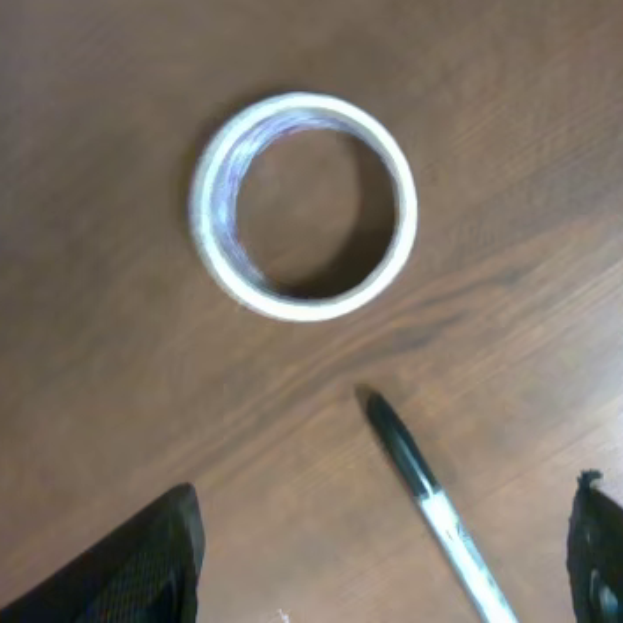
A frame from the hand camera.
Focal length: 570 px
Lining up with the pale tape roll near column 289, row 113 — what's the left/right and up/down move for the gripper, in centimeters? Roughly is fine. left by 4 / up by 4
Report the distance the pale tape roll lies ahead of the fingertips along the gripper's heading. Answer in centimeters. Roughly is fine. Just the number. 18
